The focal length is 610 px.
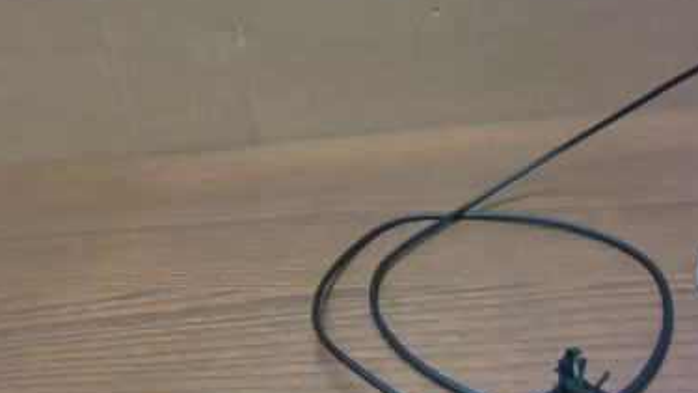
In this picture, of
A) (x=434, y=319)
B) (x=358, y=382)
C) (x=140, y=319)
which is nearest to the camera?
(x=358, y=382)

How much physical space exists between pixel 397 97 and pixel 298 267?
24.7cm

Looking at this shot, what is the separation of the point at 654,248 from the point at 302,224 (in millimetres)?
243

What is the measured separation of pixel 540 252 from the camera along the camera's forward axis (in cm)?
42.8

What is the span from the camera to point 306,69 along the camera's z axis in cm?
60.9

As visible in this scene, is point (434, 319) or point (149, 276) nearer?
point (434, 319)

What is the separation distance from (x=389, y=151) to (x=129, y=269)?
266 millimetres

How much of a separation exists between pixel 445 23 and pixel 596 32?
131 millimetres

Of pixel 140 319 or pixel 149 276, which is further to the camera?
pixel 149 276

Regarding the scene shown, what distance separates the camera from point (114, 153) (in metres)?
0.670

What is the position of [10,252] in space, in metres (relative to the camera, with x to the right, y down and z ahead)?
(-0.305, 0.051, 0.505)

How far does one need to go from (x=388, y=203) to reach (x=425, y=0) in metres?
0.202

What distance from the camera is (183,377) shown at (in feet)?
1.159

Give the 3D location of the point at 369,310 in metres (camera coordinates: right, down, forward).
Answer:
(0.011, 0.072, 0.392)

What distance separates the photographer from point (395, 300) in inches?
15.63

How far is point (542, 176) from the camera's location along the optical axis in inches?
20.27

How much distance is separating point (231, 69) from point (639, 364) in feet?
1.453

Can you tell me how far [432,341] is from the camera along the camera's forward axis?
0.362 metres

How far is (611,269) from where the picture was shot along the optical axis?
40.5 cm

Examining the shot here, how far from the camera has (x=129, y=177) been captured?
612 millimetres

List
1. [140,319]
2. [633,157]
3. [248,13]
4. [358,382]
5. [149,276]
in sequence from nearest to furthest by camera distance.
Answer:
[358,382], [140,319], [149,276], [633,157], [248,13]

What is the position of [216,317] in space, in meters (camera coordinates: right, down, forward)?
(-0.089, 0.081, 0.399)
